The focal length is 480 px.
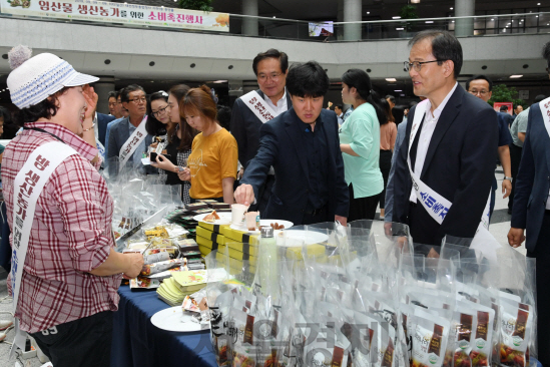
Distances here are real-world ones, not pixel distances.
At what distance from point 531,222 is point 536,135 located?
38cm

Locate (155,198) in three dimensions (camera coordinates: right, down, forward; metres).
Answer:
(-0.63, 0.08, 2.56)

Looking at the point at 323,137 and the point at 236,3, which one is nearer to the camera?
the point at 323,137

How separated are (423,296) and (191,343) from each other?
65 cm

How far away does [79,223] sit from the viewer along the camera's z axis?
1.29 m

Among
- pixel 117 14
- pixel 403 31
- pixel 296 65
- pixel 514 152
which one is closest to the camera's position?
pixel 296 65

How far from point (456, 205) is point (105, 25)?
39.3ft

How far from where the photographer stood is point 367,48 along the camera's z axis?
14425 mm

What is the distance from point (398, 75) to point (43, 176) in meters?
14.9

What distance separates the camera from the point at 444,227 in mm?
1747

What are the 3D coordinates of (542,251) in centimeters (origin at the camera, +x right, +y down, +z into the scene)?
(116, 29, 206)

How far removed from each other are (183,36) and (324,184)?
37.6ft

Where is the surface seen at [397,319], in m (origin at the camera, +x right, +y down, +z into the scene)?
(0.27, 0.30, 1.06)

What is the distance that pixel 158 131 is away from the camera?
386 cm

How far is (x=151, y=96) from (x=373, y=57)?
11.6 m

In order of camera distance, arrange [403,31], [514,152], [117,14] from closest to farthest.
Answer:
[514,152] < [117,14] < [403,31]

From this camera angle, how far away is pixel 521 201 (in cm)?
221

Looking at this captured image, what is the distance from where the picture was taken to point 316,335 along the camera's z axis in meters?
1.02

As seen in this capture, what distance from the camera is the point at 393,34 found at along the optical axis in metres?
14.2

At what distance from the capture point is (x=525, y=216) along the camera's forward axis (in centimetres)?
219

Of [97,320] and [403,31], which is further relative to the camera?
[403,31]

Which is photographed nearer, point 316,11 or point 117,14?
point 117,14

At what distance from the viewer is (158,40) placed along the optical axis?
41.1 feet
